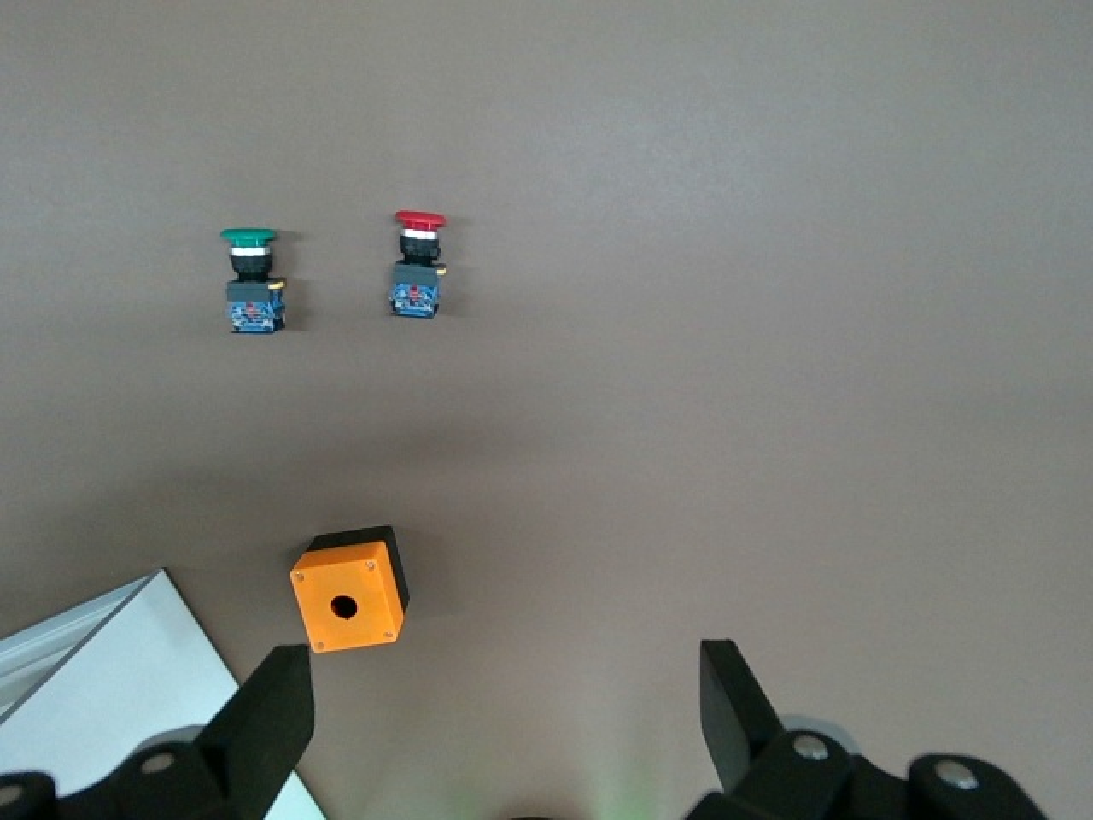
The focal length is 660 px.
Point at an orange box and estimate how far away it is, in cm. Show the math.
Location: (350, 590)
Edge pixels: (342, 533), (358, 646)
Apparent size = √((358 − 342)² + (646 − 533)²) = 114 px
Physical size ≈ 9.6 cm
Depth = focal length × physical size ÷ apparent size = 660 × 9.6 ÷ 114 = 55.6 cm
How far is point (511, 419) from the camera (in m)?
0.561
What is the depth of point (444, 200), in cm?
51.2
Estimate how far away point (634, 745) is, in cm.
65.6
